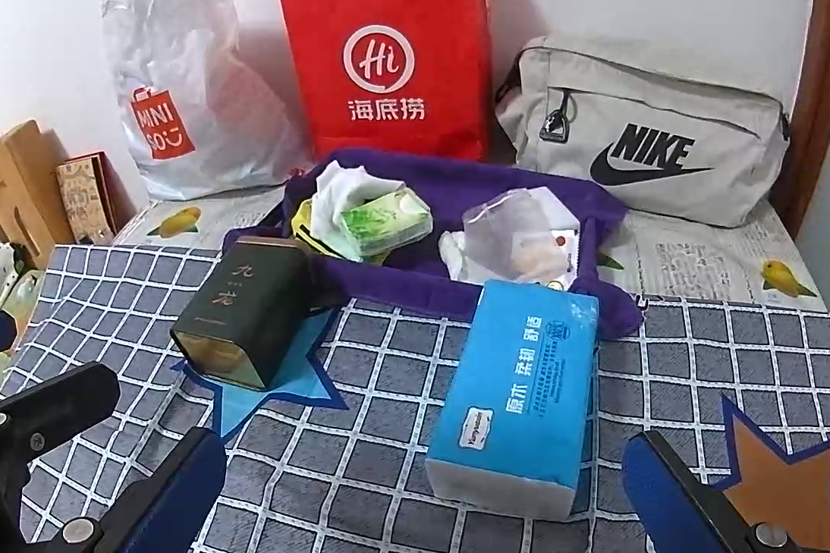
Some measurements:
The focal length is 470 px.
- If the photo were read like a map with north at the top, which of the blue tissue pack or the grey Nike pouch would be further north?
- the grey Nike pouch
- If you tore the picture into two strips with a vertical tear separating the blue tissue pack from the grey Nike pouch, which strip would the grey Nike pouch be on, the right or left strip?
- right
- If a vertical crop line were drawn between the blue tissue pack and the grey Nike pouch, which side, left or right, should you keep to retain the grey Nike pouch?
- right
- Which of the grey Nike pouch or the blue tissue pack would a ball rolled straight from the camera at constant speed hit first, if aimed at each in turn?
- the blue tissue pack
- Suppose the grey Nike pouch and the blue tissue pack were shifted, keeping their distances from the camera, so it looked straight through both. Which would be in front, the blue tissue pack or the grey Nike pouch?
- the blue tissue pack
